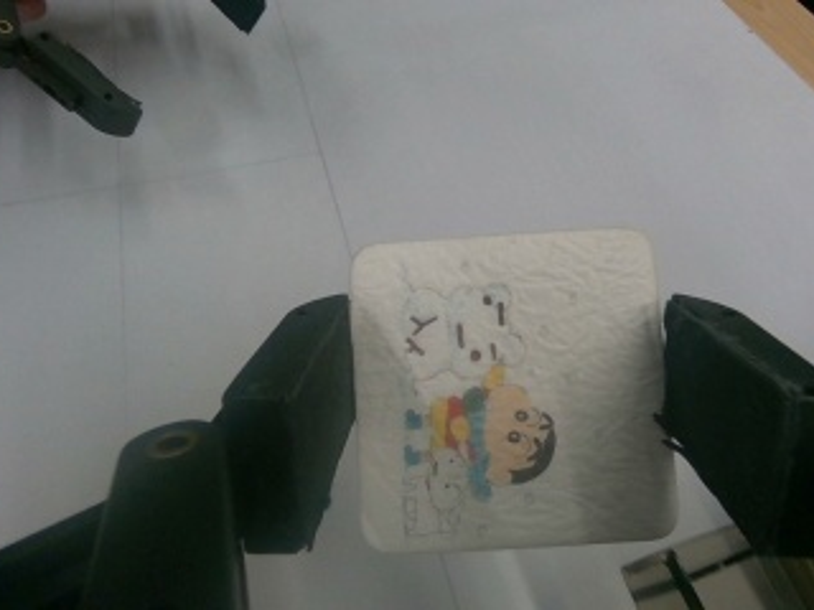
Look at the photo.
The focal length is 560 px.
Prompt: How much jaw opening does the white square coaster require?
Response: 0.049 metres

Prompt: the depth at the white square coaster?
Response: 0.089 metres

